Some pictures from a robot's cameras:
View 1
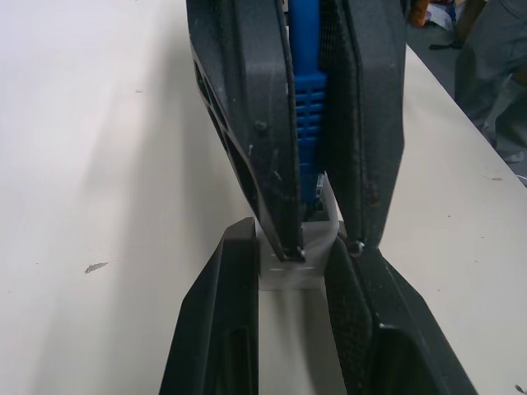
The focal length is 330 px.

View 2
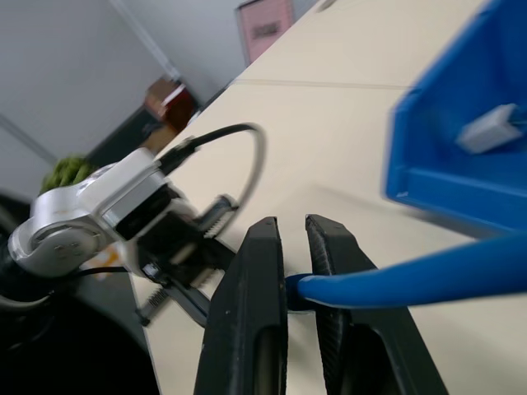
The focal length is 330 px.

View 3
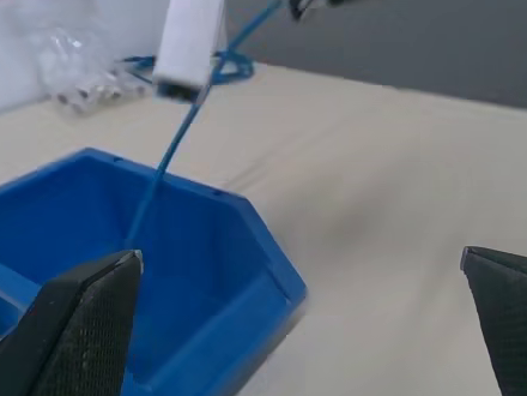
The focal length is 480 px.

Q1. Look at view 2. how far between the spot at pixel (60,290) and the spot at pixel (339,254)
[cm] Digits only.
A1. 31.2

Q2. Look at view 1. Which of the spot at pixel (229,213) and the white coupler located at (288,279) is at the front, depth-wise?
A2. white coupler located at (288,279)

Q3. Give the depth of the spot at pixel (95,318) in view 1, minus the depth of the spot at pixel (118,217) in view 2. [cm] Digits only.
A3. -10.0

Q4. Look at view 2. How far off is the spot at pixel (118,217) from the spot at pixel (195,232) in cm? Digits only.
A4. 4.8

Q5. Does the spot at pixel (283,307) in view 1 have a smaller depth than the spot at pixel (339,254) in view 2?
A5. no

